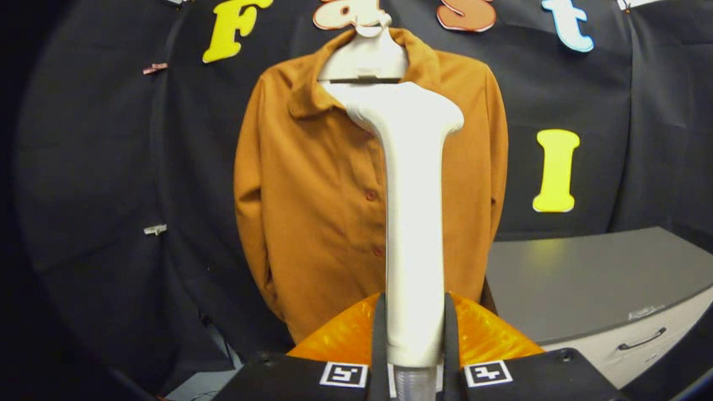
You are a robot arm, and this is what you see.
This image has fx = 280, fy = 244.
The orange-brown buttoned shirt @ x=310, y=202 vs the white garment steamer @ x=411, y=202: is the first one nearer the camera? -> nope
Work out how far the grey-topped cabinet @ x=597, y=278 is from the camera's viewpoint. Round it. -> 30 cm
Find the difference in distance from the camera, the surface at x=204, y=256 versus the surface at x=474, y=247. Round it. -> 59 cm
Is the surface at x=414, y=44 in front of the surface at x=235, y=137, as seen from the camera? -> yep
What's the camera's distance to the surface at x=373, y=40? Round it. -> 38 cm
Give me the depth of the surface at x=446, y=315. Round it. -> 11 cm
